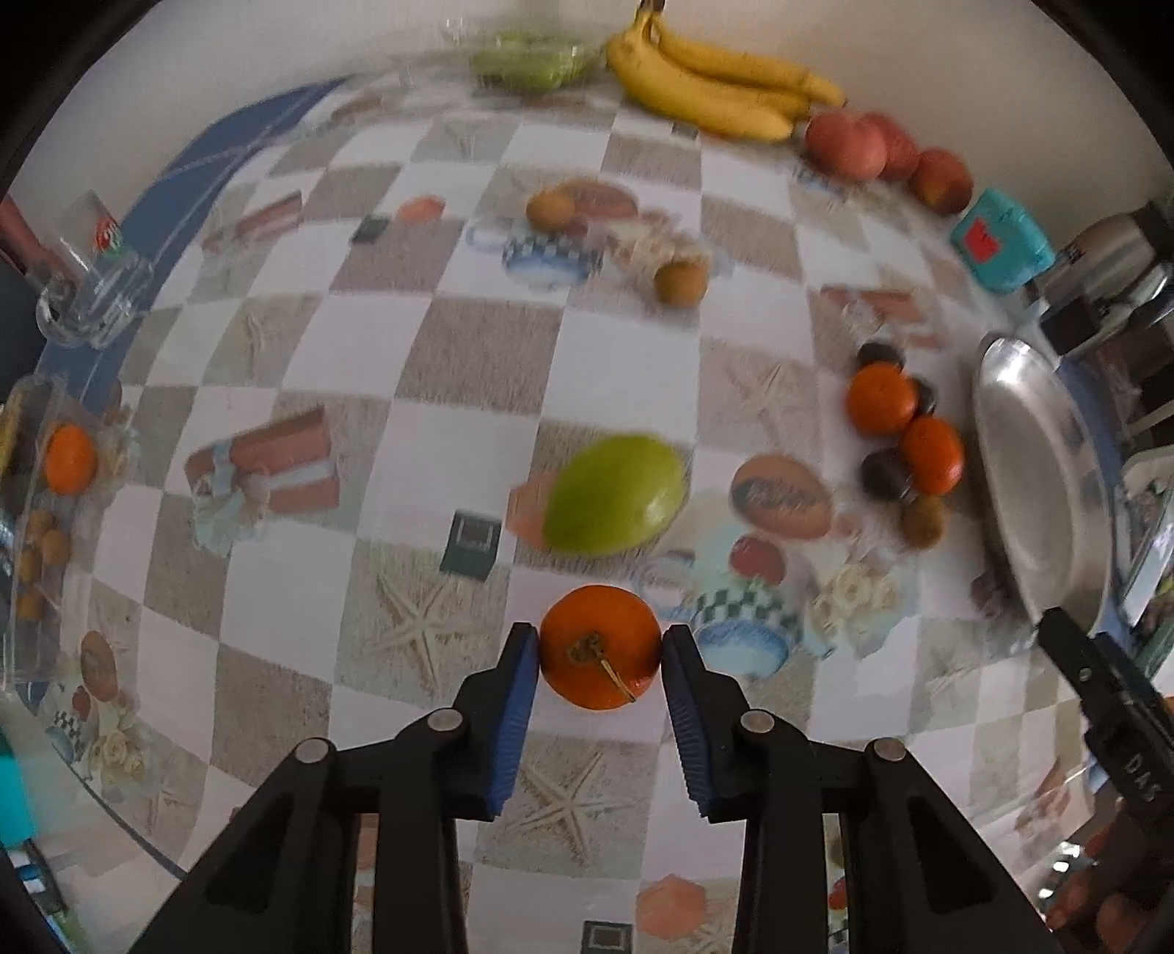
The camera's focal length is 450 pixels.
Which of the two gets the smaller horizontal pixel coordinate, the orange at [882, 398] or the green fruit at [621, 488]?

the green fruit

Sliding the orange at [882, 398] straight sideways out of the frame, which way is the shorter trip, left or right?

right

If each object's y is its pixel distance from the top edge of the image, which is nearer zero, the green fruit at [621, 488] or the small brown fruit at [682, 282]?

the small brown fruit

